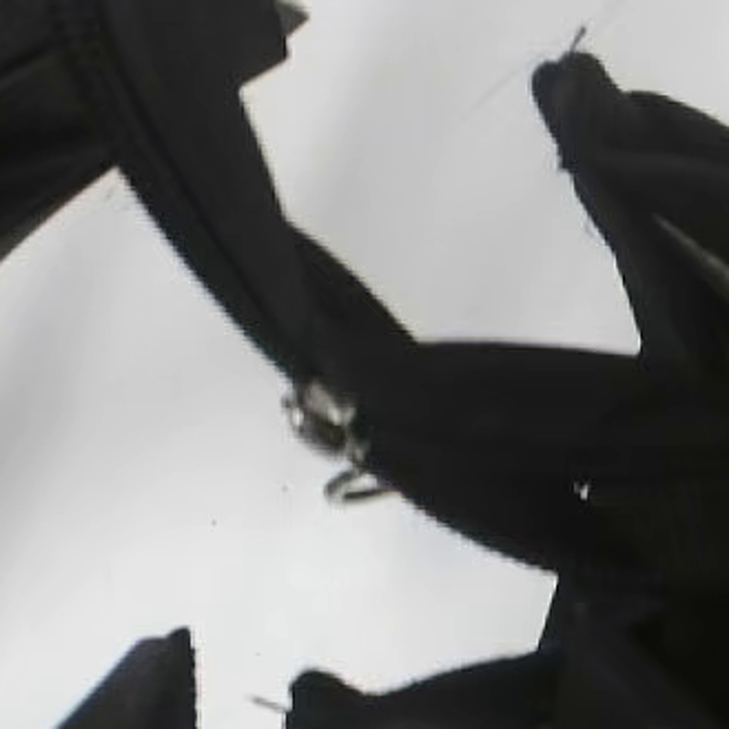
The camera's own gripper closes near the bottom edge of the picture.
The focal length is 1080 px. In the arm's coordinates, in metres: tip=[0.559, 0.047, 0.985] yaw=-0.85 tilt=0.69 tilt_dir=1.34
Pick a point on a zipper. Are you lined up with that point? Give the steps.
Zipper: pixel (204, 198)
Going straight down, the gripper lands at: (684, 657)
Gap right in the picture: about -0.011 m
Gap up in the picture: about 0.057 m
Picture right, in the arm's axes = (cos(yaw), sin(yaw)) = (cos(-0.85), sin(-0.85)) = (0.660, -0.751)
Picture up, in the arm's axes = (-sin(yaw), cos(yaw)) = (0.751, 0.660)
Move = gap right * picture right + gap up * picture up = -0.011 * (0.660, -0.751) + 0.057 * (0.751, 0.660) = (0.036, 0.046) m
Target = tip + move = (0.559, 0.047) + (0.036, 0.046) = (0.595, 0.093) m
Distance to move = sqrt(0.036^2 + 0.046^2) = 0.058 m
Lined up (within 0.02 m)? 0.058 >= 0.02, so no
